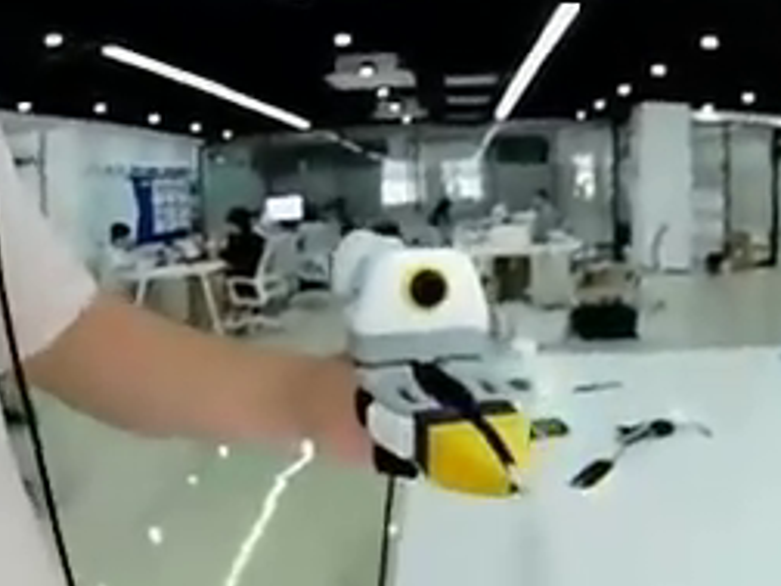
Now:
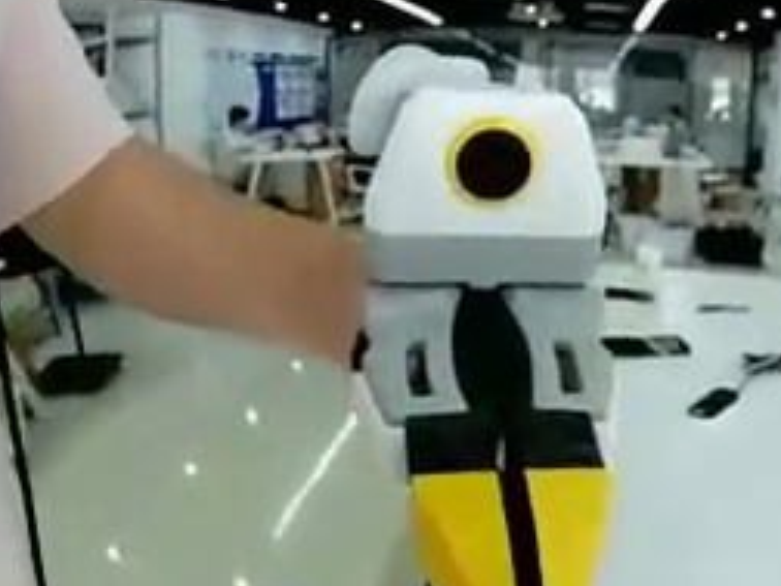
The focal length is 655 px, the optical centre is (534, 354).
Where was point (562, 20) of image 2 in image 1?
[426, 114]
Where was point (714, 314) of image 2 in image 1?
[589, 393]
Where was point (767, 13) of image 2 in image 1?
[623, 90]
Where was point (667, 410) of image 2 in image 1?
[553, 486]
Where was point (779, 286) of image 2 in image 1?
[650, 357]
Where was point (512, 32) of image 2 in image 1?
[378, 130]
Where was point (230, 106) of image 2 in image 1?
[112, 223]
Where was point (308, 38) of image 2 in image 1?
[181, 150]
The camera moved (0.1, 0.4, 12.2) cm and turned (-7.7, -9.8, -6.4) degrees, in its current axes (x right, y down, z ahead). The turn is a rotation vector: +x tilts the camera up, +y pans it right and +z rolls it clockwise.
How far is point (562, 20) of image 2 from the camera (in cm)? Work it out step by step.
Match in image 1: (426, 114)
Lens distortion: too large to triangulate
Depth by eye: about 574.1 cm
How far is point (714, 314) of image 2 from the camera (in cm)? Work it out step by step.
Match in image 1: (589, 393)
Lens distortion: small
Corrected for the turn = (589, 393) rotated by (7.7, 9.8, 6.4) degrees = (705, 317)
Shift in x = 705 - 714 = -9 px, too small to triangulate
Depth by eye: about 138.5 cm
